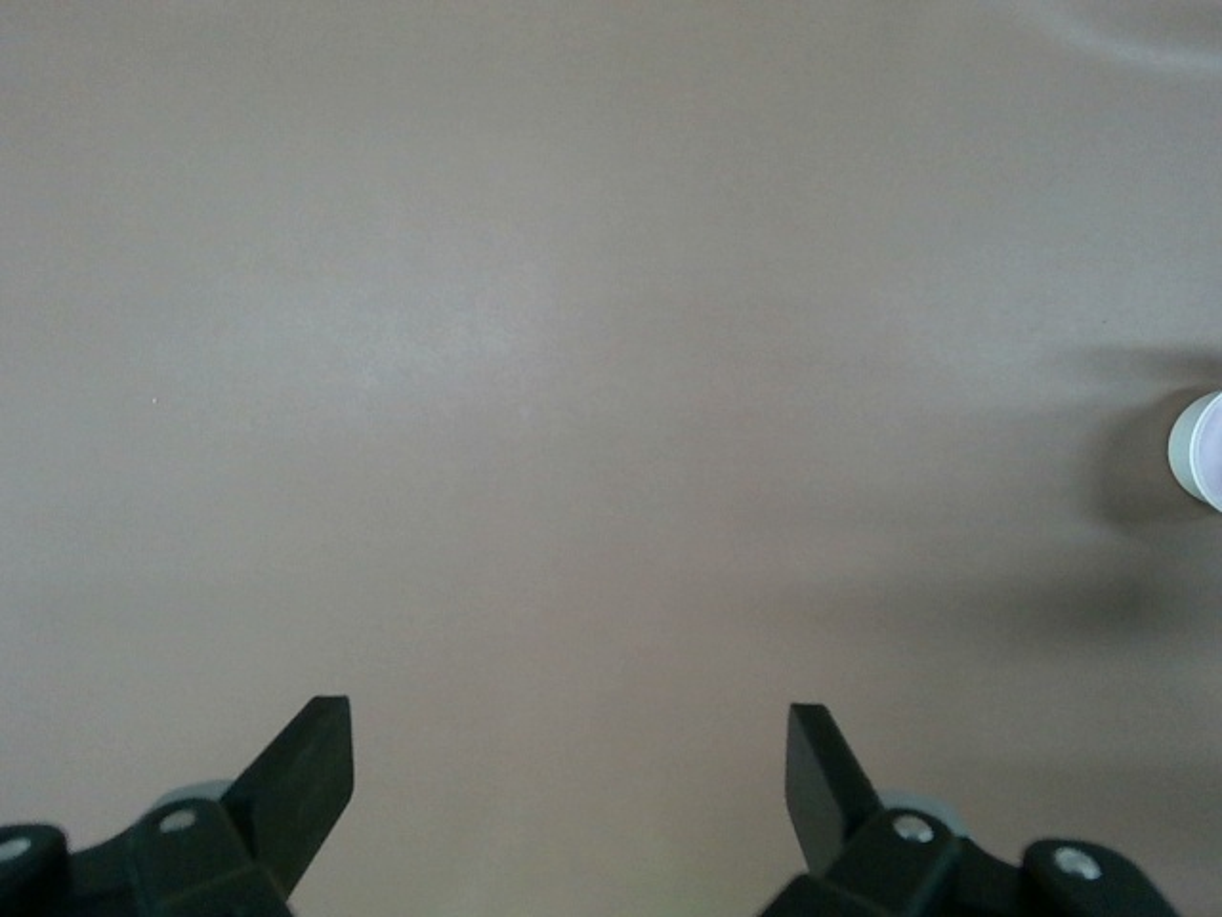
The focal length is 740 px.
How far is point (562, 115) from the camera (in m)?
0.647
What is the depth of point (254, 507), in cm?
68.6
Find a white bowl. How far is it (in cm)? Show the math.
Pixel: (1194, 449)
Endpoints: (1195, 402), (1195, 497)
Span in the image = 497 − 402 = 95 px
Physical span ≈ 8.1 cm
Depth = focal length × physical span ÷ span in the image = 740 × 8.1 ÷ 95 = 63.1 cm
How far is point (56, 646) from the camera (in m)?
0.705
